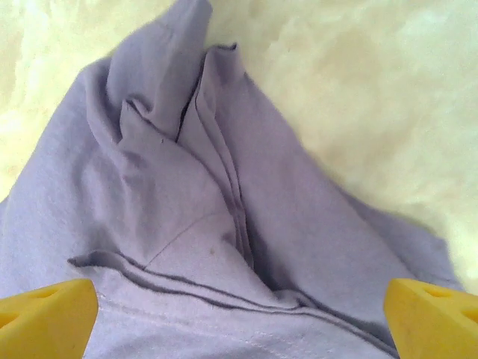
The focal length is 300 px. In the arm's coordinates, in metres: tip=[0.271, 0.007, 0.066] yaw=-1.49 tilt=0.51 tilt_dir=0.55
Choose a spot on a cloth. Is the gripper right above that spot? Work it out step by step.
Cloth: pixel (166, 187)
Spot straight below the gripper: (266, 255)
Gap right in the image: about -0.047 m
Gap up in the image: about 0.033 m
Image right, in the arm's axes = (cos(yaw), sin(yaw)) = (cos(-1.49), sin(-1.49)) = (0.081, -0.997)
Image up, in the arm's axes = (-sin(yaw), cos(yaw)) = (0.997, 0.081)
Move = gap right * image right + gap up * image up = -0.047 * (0.081, -0.997) + 0.033 * (0.997, 0.081) = (0.029, 0.050) m
New position = tip + move = (0.271, 0.007) + (0.029, 0.050) = (0.300, 0.057) m
Length of the move = sqrt(0.029^2 + 0.050^2) = 0.058 m
Lined up (within 0.02 m)? 0.058 >= 0.02, so no
